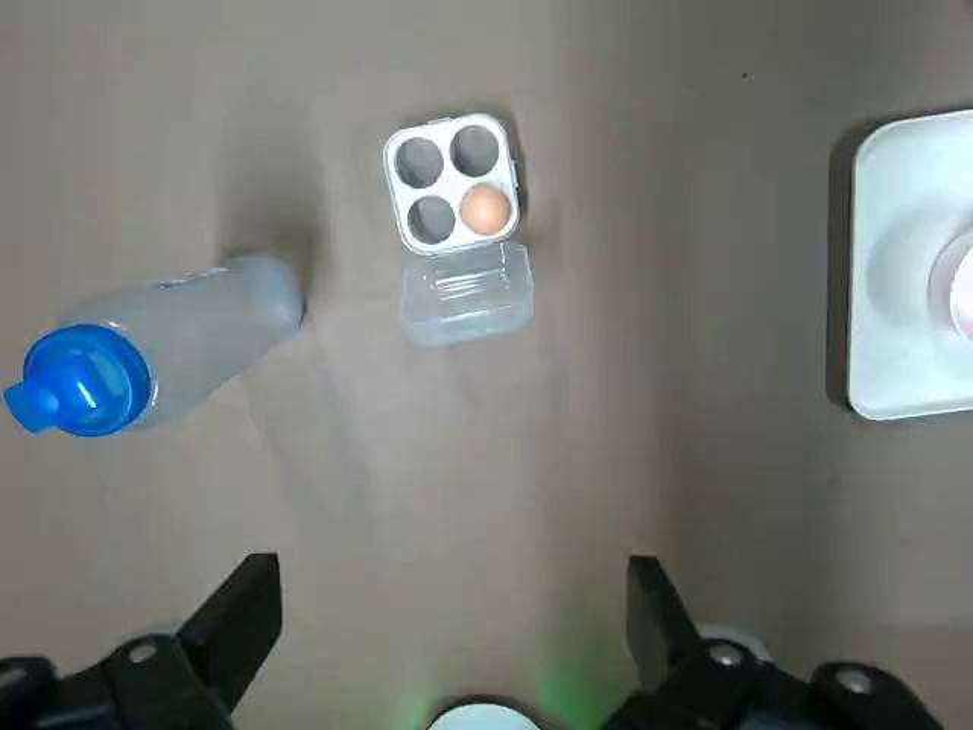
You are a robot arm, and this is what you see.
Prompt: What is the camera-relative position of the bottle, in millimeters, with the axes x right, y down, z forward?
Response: (-196, -11, 330)

